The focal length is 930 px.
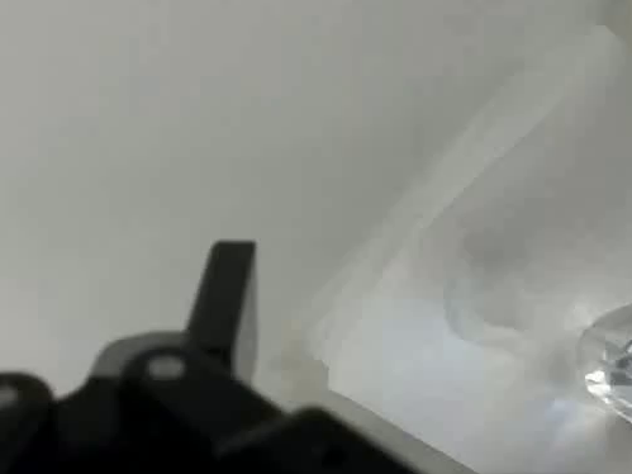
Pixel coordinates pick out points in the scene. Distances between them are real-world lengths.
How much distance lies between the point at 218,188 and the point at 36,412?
251 mm

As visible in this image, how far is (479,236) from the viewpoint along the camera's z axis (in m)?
0.375

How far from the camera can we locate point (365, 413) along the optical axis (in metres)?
0.391

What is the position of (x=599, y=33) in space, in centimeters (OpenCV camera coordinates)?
(11.2, -8.0, 36.0)

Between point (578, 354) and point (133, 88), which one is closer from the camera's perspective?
point (133, 88)

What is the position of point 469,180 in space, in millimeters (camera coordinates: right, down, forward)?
(61, -23, 369)

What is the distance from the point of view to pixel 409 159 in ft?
1.194

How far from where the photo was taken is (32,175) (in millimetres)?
341

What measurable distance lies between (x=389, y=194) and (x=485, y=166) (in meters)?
0.040

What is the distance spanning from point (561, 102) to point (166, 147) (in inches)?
6.12

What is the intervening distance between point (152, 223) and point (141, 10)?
0.080m

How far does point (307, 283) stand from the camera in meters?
0.372

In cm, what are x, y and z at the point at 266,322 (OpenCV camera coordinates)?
(-2.0, 3.4, 37.4)

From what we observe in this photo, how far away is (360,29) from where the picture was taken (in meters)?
0.346

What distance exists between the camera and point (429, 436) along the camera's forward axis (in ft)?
1.292

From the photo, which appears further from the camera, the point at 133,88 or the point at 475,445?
the point at 475,445

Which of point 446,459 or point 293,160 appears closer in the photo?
point 293,160

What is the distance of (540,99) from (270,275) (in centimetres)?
12.7

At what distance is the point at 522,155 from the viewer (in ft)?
1.209

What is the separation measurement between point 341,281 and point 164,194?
0.258ft

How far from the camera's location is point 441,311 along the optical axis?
381 millimetres
